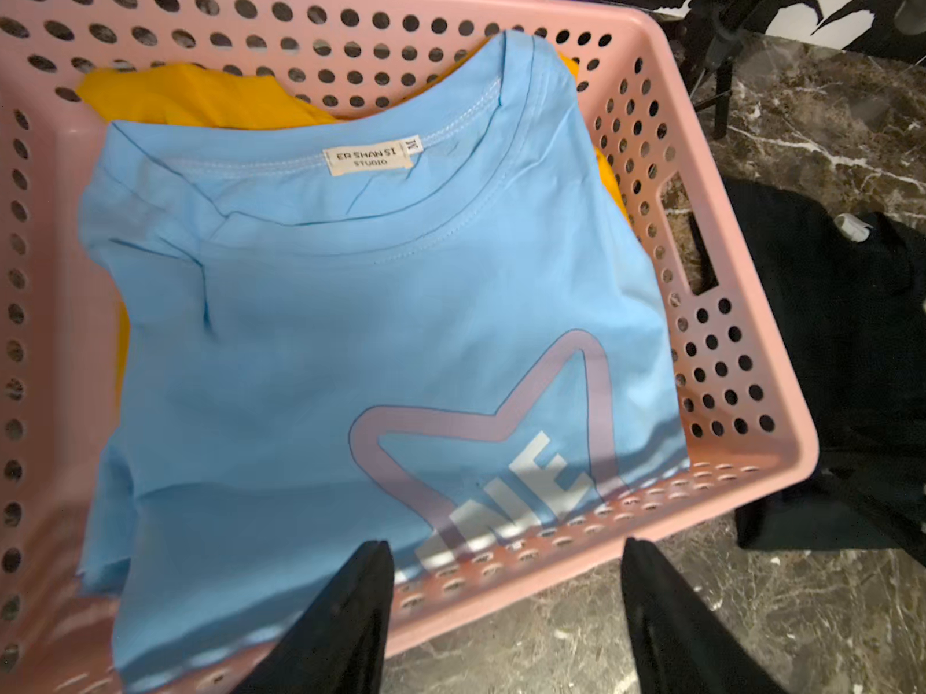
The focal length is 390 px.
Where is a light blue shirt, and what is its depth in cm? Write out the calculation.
Pixel: (401, 372)
Edge pixels: (120, 410), (618, 209)
Apparent span = √((618 - 120)² + (410 - 209)²) = 537 px
Physical span ≈ 24.2 cm
Distance = focal length × physical span / apparent span = 390 × 24.2 / 537 = 17.6 cm
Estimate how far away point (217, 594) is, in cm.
13.4
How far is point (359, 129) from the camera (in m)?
0.194
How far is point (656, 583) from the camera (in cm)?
7.9
